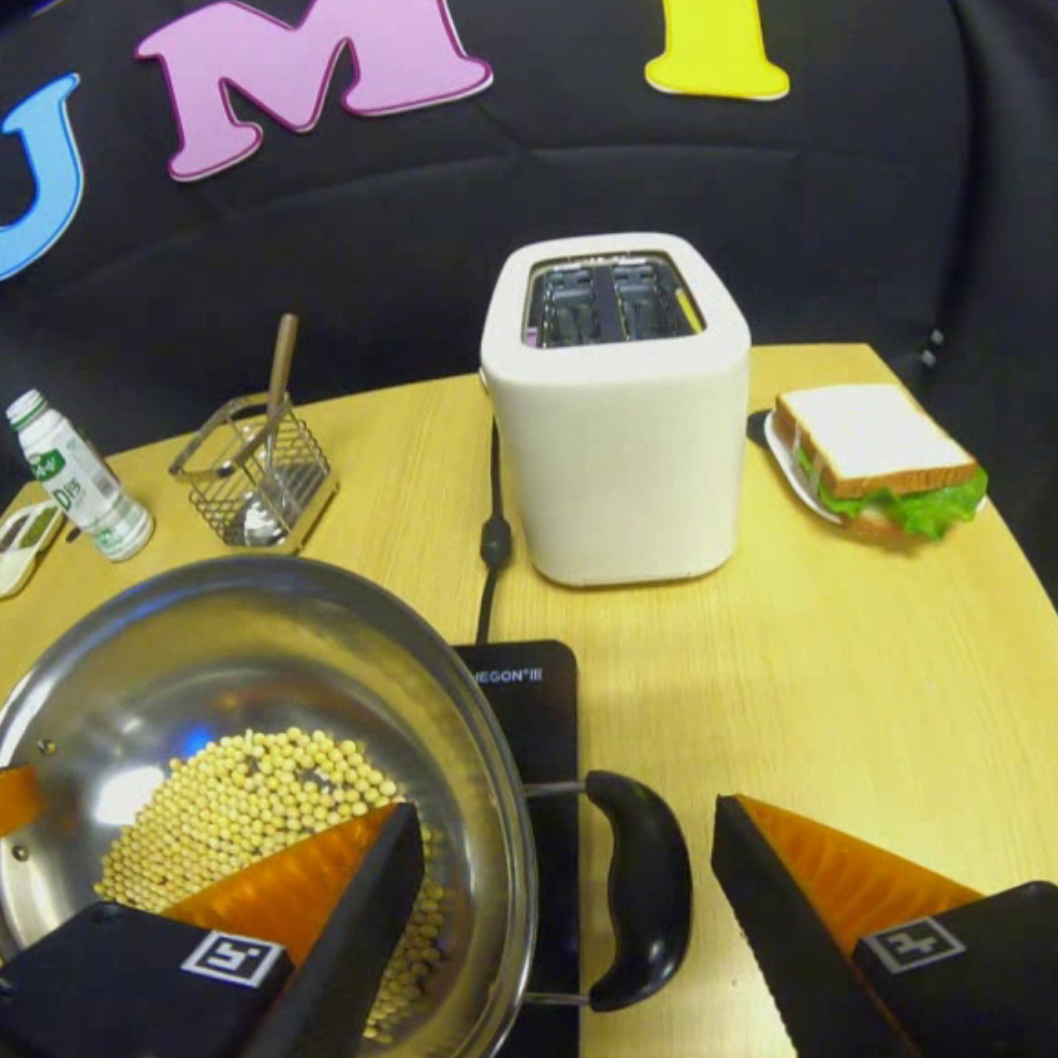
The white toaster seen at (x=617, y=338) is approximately 112mm in width.
